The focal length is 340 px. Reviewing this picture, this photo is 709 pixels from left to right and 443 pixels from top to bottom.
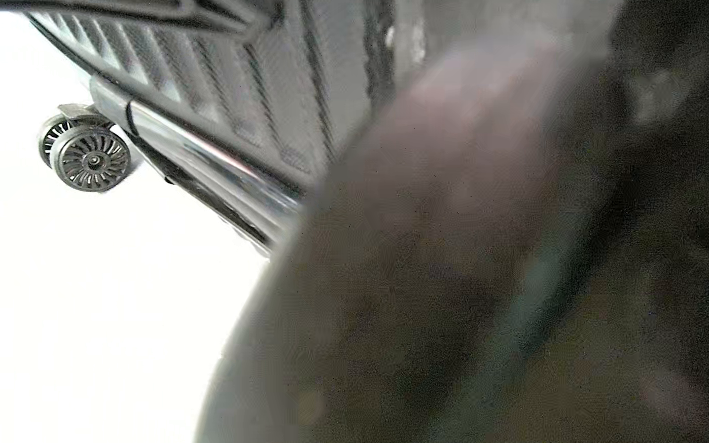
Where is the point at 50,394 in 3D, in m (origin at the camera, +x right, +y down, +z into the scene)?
(-0.180, 0.096, 0.214)

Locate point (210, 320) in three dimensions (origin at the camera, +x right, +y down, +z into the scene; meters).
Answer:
(-0.092, 0.059, 0.227)

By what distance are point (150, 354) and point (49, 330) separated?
0.08 metres

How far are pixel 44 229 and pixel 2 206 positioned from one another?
0.206 feet

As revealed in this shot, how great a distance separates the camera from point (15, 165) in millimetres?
346

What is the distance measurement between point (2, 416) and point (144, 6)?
25.9 centimetres

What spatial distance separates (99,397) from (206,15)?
0.23 metres

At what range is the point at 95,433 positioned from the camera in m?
0.20

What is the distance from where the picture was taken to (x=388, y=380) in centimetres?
5.1

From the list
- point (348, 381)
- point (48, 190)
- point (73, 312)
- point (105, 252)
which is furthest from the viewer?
point (48, 190)

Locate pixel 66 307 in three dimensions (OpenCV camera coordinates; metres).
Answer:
(-0.198, 0.056, 0.247)

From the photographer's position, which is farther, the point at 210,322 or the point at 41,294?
the point at 41,294

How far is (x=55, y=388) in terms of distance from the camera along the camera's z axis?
216 millimetres

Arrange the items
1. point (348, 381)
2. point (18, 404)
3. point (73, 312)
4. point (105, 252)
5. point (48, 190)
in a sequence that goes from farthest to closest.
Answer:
point (48, 190), point (105, 252), point (73, 312), point (18, 404), point (348, 381)

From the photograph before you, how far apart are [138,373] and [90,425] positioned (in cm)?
3.1

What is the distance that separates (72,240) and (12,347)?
79 millimetres

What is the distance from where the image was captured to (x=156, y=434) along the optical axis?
0.19 meters

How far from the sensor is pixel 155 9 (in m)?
0.07

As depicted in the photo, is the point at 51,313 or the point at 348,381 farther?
the point at 51,313

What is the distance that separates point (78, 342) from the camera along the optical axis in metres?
0.23

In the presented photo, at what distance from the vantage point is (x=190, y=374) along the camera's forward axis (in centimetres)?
20.9

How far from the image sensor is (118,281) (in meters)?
0.25
